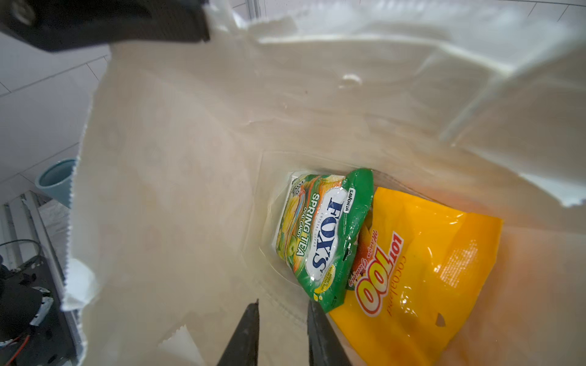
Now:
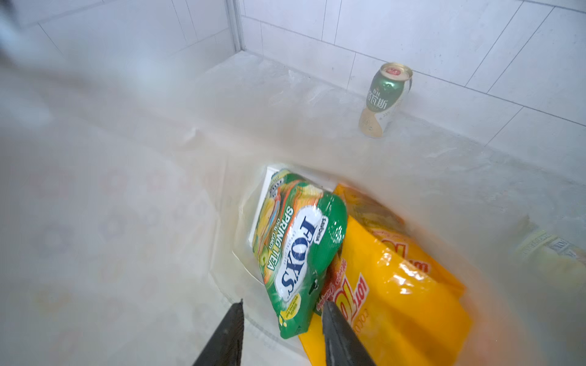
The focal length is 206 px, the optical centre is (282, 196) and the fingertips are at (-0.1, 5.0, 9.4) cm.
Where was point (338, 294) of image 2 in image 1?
[371, 264]
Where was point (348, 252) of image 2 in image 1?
[379, 219]
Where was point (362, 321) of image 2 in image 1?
[398, 276]
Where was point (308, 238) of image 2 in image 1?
[336, 215]
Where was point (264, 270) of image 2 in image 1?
[293, 259]
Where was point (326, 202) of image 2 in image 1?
[352, 175]
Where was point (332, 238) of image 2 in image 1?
[360, 205]
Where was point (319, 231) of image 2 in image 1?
[347, 202]
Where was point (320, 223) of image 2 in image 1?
[346, 198]
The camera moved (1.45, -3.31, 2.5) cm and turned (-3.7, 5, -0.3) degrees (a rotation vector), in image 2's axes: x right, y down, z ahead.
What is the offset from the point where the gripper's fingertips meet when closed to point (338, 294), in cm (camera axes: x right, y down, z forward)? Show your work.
In image 1: (371, 264)
Lens distortion: small
Corrected for the turn = (371, 264) rotated by (3.7, -5, 0.3) degrees = (349, 248)
Disparity in y = 248 - 294 = -46 px
Pixels from centre = 248 - 196 = 52 px
Depth = (focal length * move down - pixels from centre * move ahead) / disparity = (206 * (-3.31) - 52 * 2.5) / (-46) = (-681.86 - 130) / (-46) = -811.86 / (-46) = 17.6 cm
Right of the camera ~ 4.8 cm
Down from the camera ~ 7.8 cm
From the fingertips = (right, down, depth) - fingertips = (4.8, 7.8, 17.6) - (-0.1, 5.0, 9.4) = (4.9, 2.8, 8.2) cm
Between the fingers? no
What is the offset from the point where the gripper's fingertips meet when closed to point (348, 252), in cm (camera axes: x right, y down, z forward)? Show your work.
In image 1: (379, 219)
Lens distortion: small
Corrected for the turn = (379, 219) rotated by (3.7, -5, 0.3) degrees = (357, 205)
Disparity in y = 205 - 252 = -47 px
Pixels from centre = 205 - 196 = 9 px
Depth = (focal length * move down - pixels from centre * move ahead) / disparity = (206 * (-3.31) - 9 * 2.5) / (-47) = (-681.86 - 22.5) / (-47) = -704.36 / (-47) = 15.0 cm
Right of the camera ~ 4.8 cm
Down from the camera ~ 3.8 cm
From the fingertips = (right, down, depth) - fingertips = (4.8, 3.8, 15.0) - (-0.1, 5.0, 9.4) = (4.9, -1.2, 5.6) cm
Between the fingers? no
